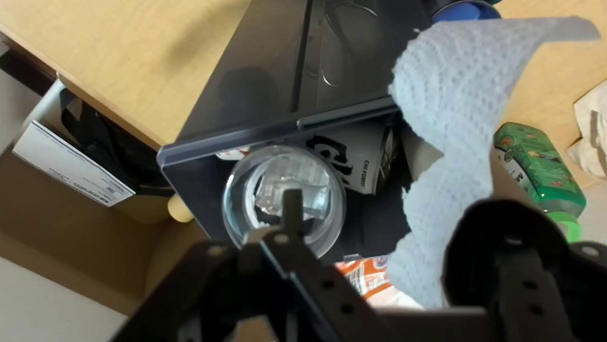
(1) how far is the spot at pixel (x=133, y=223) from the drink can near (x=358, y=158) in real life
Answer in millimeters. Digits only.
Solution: 1257
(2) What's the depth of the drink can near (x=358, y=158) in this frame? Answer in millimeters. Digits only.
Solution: 310
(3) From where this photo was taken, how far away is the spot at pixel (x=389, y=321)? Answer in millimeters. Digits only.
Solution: 93
